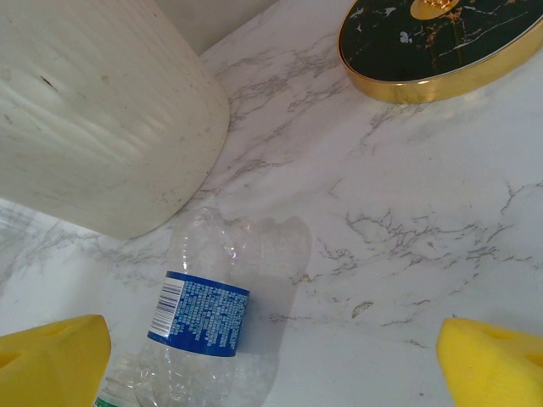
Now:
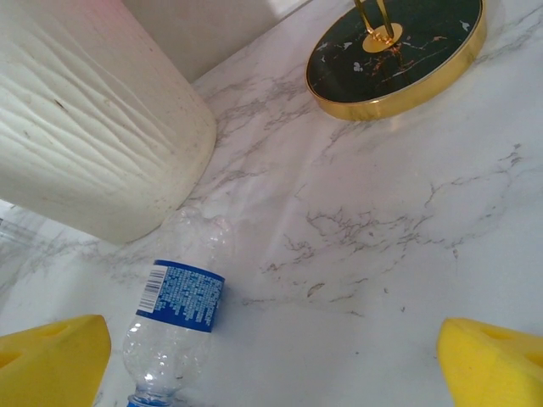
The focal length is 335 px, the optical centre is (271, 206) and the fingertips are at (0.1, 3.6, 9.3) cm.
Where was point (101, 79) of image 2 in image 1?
[96, 49]
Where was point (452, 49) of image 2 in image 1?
[536, 14]
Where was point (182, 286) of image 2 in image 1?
[203, 305]
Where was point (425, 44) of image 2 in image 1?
[496, 8]
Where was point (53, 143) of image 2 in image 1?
[41, 130]
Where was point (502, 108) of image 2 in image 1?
out of view
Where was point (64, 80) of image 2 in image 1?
[51, 52]
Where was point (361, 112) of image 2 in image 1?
[409, 93]
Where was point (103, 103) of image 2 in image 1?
[100, 80]
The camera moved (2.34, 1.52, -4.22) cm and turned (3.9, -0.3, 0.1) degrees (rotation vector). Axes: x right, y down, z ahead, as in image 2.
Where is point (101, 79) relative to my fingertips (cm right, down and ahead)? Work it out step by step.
Same point in image 1: (96, 49)
Lens distortion: small
Corrected for the turn = (96, 49) rotated by (-3.9, 0.3, -0.1) degrees = (103, 77)
Shift in x = 103 - 101 = 2 px, too small to triangulate
Depth ~ 26.3 cm
Right of the camera ~ -13.5 cm
Down from the camera ~ -10.1 cm
Offset = (right, down, depth) - fingertips = (-13.5, -10.1, 26.3) - (0.1, 3.6, 9.3) = (-13.6, -13.7, 17.0) cm
Between the fingers? no
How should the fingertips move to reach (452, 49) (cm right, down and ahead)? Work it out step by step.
Same point in image 1: (536, 14)
Lens distortion: small
Corrected for the turn = (536, 14) rotated by (-3.9, 0.3, -0.1) degrees = (529, 42)
Shift in x = 529 - 452 = 77 px
Pixels from centre = 529 - 271 = 258 px
Depth = (focal length * move right - pixels from centre * move ahead) / shift = (335 * 2.34 - 258 * (-4.22)) / 77 = (783.9 - (-1088.76)) / 77 = 1872.66 / 77 = 24.3 cm
Right of the camera ~ 13.3 cm
Down from the camera ~ -11.5 cm
Offset = (right, down, depth) - fingertips = (13.3, -11.5, 24.3) - (0.1, 3.6, 9.3) = (13.2, -15.1, 15.0) cm
Between the fingers? no
